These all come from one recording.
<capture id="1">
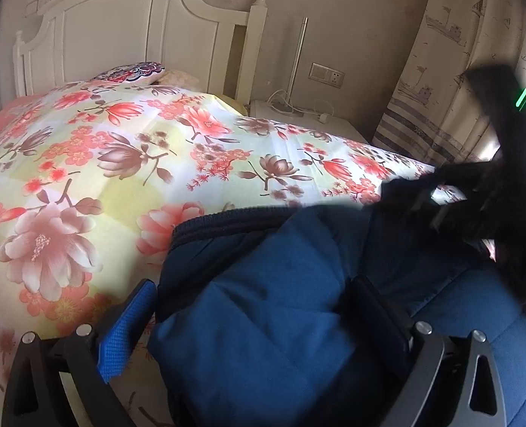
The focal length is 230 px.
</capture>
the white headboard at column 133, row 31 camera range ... 665mm
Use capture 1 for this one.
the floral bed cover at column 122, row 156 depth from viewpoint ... 186mm
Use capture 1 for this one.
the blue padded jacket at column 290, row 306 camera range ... 93mm
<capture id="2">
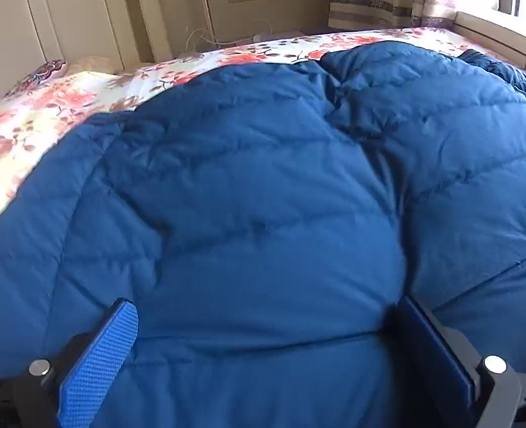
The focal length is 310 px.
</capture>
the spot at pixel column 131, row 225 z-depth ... 137mm
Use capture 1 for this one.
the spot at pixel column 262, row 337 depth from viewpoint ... 79mm
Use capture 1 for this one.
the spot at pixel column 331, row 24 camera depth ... 748mm
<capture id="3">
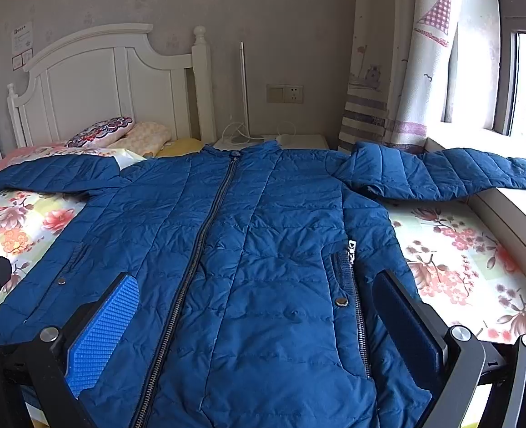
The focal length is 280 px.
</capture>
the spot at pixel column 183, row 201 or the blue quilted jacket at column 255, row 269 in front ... The blue quilted jacket at column 255, row 269
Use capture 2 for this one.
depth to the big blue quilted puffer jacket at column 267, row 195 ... 132mm
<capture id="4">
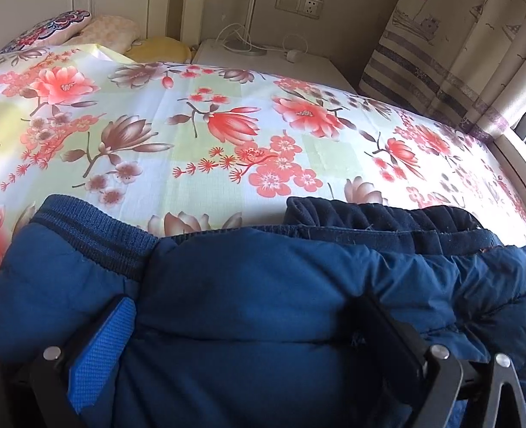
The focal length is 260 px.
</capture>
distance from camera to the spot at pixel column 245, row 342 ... 101mm
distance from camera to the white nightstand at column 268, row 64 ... 716mm
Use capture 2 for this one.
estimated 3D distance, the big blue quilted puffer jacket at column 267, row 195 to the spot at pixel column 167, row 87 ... 331mm
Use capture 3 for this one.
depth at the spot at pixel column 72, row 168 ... 512mm
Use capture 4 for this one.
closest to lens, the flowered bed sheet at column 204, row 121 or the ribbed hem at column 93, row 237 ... The ribbed hem
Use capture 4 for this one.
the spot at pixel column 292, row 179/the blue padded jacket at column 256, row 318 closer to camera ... The blue padded jacket at column 256, row 318
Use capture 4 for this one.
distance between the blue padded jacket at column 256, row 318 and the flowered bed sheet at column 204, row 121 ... 179mm
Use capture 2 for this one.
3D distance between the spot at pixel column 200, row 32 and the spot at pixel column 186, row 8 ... 111mm
